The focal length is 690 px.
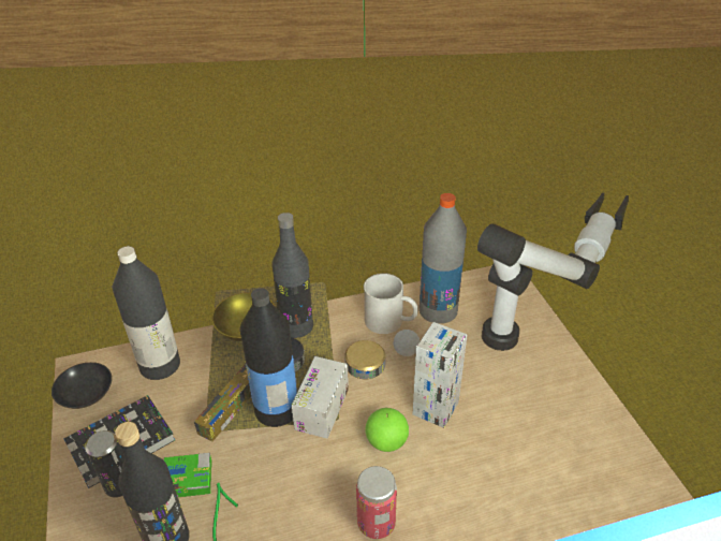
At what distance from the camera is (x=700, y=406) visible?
2.211 metres

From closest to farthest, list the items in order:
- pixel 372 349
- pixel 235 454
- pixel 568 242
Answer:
pixel 235 454 → pixel 372 349 → pixel 568 242

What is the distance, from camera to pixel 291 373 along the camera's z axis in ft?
4.183

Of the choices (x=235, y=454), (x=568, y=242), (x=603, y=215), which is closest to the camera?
(x=235, y=454)

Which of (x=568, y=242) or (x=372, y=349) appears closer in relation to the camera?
(x=372, y=349)

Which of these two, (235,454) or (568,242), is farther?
(568,242)

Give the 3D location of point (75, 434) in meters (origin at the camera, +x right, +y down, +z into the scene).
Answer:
(-0.546, 0.314, 1.304)

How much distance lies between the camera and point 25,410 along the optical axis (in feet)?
7.270

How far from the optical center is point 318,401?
1284 mm

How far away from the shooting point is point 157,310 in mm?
1330

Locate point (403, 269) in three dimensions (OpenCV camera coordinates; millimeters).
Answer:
(170, -2, 2729)

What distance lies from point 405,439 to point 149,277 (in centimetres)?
56.6

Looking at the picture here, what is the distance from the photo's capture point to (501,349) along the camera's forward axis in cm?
147.8

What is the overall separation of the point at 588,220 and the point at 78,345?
1775 millimetres

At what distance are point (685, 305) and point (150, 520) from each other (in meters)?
2.143

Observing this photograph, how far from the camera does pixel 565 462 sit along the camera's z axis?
127.6 cm

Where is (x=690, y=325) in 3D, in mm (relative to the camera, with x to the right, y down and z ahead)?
(1163, 195, 2480)

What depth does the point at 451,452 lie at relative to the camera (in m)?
1.293

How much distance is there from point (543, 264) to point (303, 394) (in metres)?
0.538

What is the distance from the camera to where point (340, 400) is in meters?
1.359

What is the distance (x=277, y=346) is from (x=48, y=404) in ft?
4.573

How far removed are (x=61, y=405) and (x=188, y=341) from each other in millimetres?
291
